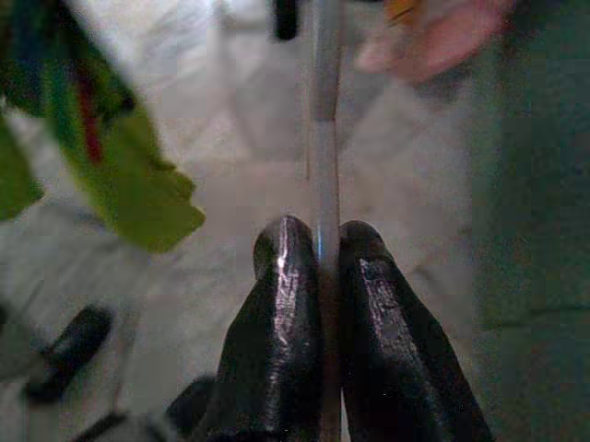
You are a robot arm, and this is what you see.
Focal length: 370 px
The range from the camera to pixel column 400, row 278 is 7.2 cm.
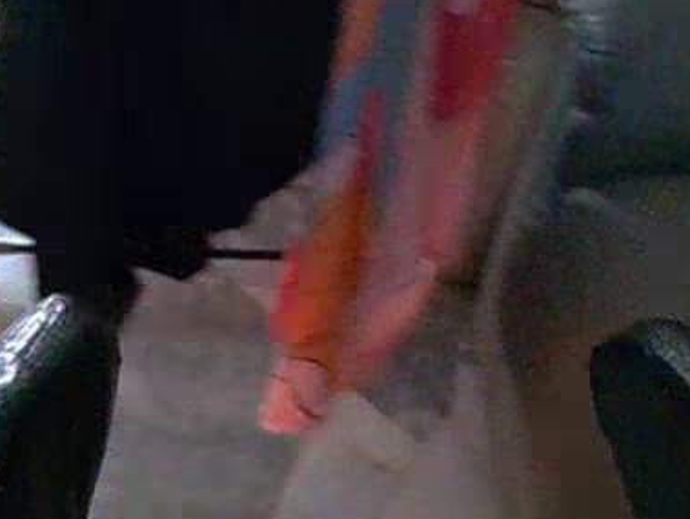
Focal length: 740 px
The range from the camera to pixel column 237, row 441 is 88.6 cm.
